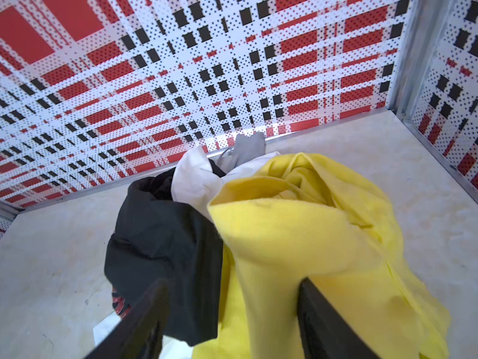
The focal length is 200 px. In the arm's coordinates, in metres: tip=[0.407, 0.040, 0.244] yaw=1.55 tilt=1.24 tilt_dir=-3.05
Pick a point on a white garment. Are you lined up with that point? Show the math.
White garment: pixel (195, 186)
Going straight down, the gripper lands at: (287, 345)
Offset right in the image ≈ -0.091 m
Offset up in the image ≈ 0.171 m
Image right, in the arm's axes = (cos(yaw), sin(yaw)) = (cos(1.55), sin(1.55)) = (0.021, 1.000)
Image up, in the arm's axes = (-sin(yaw), cos(yaw)) = (-1.000, 0.021)
Move = offset right * image right + offset up * image up = -0.091 * (0.021, 1.000) + 0.171 * (-1.000, 0.021) = (-0.173, -0.087) m
Target = tip + move = (0.407, 0.040) + (-0.173, -0.087) = (0.234, -0.047) m
Length of the move = sqrt((-0.173)^2 + (-0.087)^2) = 0.194 m
Lined up (within 0.02 m)? 0.194 >= 0.02, so no
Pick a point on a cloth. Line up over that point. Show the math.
Cloth: pixel (165, 242)
Going straight down, the gripper lands at: (287, 345)
Offset right in the image ≈ -0.098 m
Offset up in the image ≈ 0.072 m
Image right, in the arm's axes = (cos(yaw), sin(yaw)) = (cos(1.55), sin(1.55)) = (0.021, 1.000)
Image up, in the arm's axes = (-sin(yaw), cos(yaw)) = (-1.000, 0.021)
Move = offset right * image right + offset up * image up = -0.098 * (0.021, 1.000) + 0.072 * (-1.000, 0.021) = (-0.074, -0.096) m
Target = tip + move = (0.407, 0.040) + (-0.074, -0.096) = (0.333, -0.056) m
Length of the move = sqrt((-0.074)^2 + (-0.096)^2) = 0.121 m
Lined up before the move (within 0.02 m)? 0.121 >= 0.02, so no
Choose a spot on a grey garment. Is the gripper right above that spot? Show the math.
Grey garment: pixel (249, 148)
Going straight down, the gripper lands at: (287, 345)
Offset right in the image ≈ -0.021 m
Offset up in the image ≈ 0.338 m
Image right, in the arm's axes = (cos(yaw), sin(yaw)) = (cos(1.55), sin(1.55)) = (0.021, 1.000)
Image up, in the arm's axes = (-sin(yaw), cos(yaw)) = (-1.000, 0.021)
Move = offset right * image right + offset up * image up = -0.021 * (0.021, 1.000) + 0.338 * (-1.000, 0.021) = (-0.338, -0.014) m
Target = tip + move = (0.407, 0.040) + (-0.338, -0.014) = (0.069, 0.026) m
Length of the move = sqrt((-0.338)^2 + (-0.014)^2) = 0.338 m
Lined up (within 0.02 m)? 0.338 >= 0.02, so no
